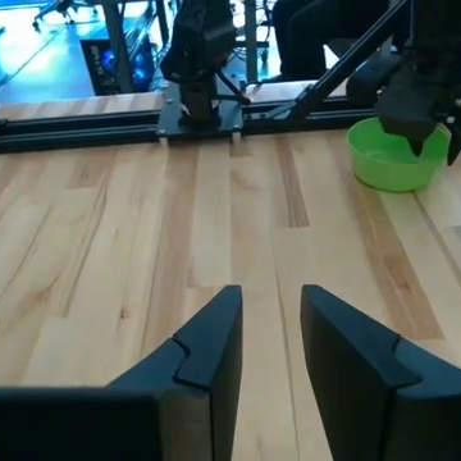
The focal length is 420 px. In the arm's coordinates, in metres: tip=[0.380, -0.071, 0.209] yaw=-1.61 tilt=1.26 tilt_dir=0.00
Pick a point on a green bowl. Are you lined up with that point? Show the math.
Green bowl: pixel (388, 167)
Where the gripper would land if lowered vertically: below the picture
Error right in the picture ≈ 0.143 m
Error up in the picture ≈ 0.342 m
Picture right, in the arm's axes = (cos(yaw), sin(yaw)) = (cos(-1.61), sin(-1.61)) = (-0.039, -0.999)
Picture up, in the arm's axes = (-sin(yaw), cos(yaw)) = (0.999, -0.039)
Move = error right × picture right + error up × picture up = 0.143 × (-0.039, -0.999) + 0.342 × (0.999, -0.039) = (0.336, -0.156) m
New position = tip + move = (0.380, -0.071) + (0.336, -0.156) = (0.716, -0.227) m
Length of the move = √(0.336² + (-0.156)²) = 0.370 m
Lined up (within 0.02 m)? 0.370 ≥ 0.02, so no
